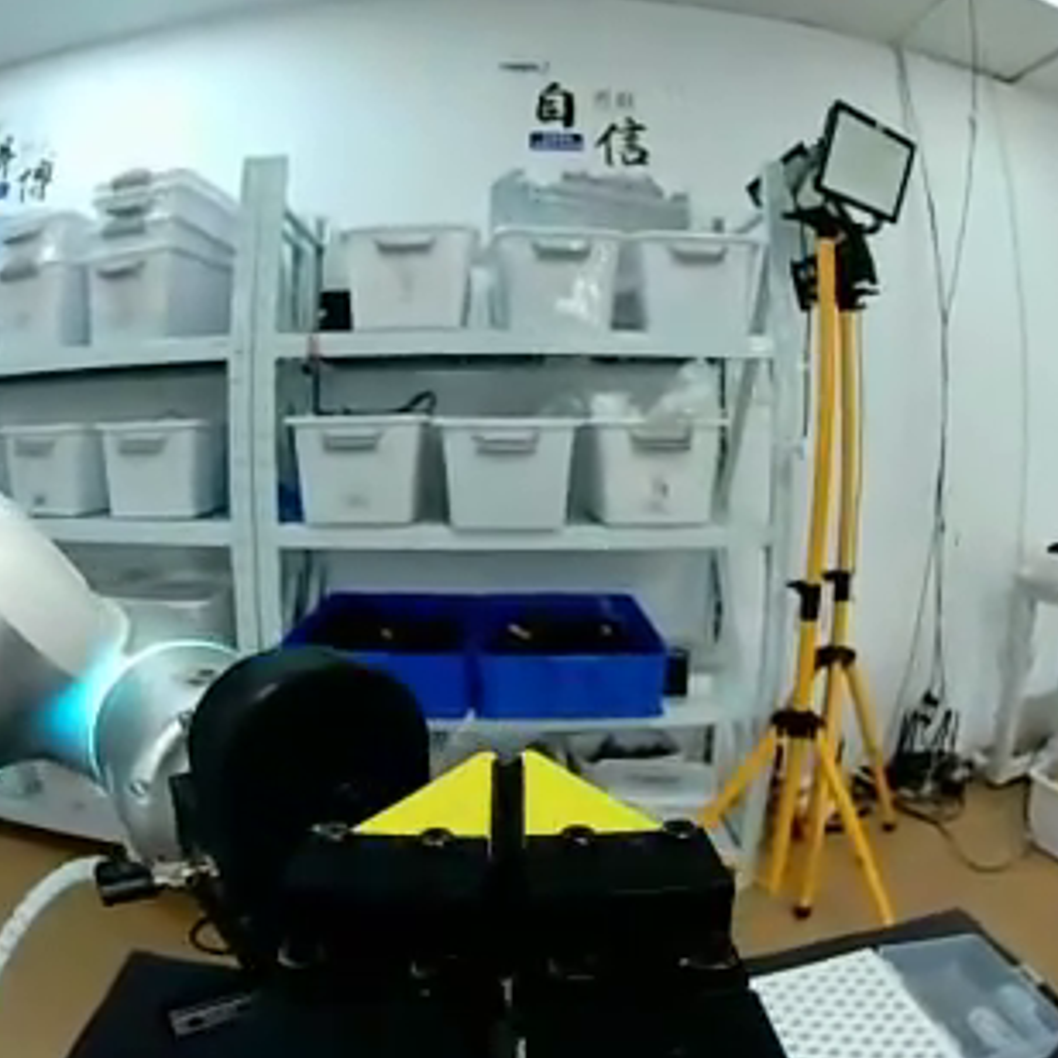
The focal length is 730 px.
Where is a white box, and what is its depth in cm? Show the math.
Position in the image: (510, 465)
Opposite edges: (448, 475), (568, 475)
Size in pixels = 568 − 448 = 120 px
True size ≈ 24.5 cm
Distance = focal length × true size / size in pixels = 730 × 24.5 / 120 = 149.0 cm
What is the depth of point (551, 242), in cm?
151.7
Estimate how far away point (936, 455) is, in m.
2.110
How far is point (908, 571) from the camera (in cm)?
213.8
